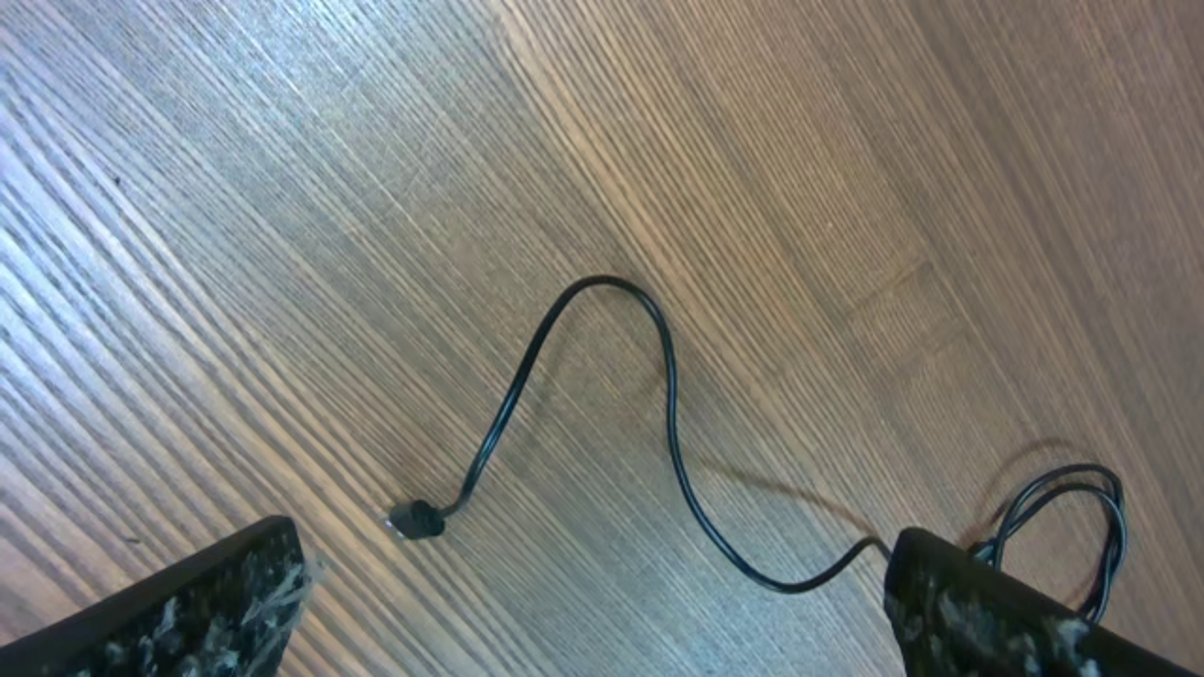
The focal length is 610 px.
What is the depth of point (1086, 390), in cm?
28.4
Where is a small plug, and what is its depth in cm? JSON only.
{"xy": [416, 518], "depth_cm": 22.4}
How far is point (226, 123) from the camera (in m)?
0.190
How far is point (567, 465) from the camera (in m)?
0.234
